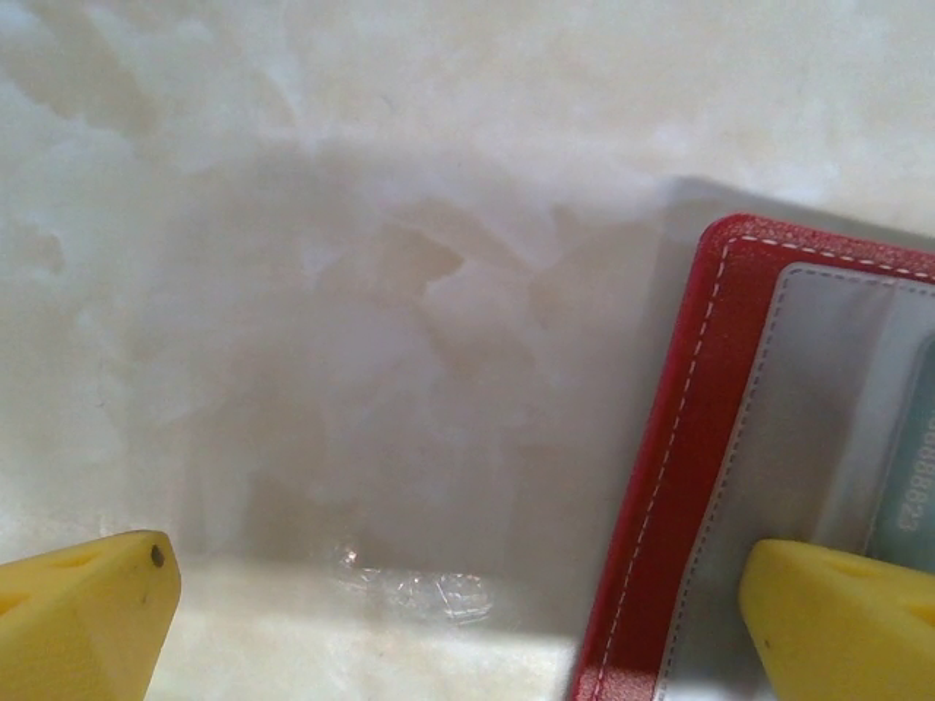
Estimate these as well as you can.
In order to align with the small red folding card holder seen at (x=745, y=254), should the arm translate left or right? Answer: right
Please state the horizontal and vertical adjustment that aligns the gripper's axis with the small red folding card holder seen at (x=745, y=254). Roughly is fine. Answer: right: 43 mm, then up: 47 mm
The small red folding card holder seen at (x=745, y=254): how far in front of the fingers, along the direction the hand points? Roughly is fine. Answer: 17 mm
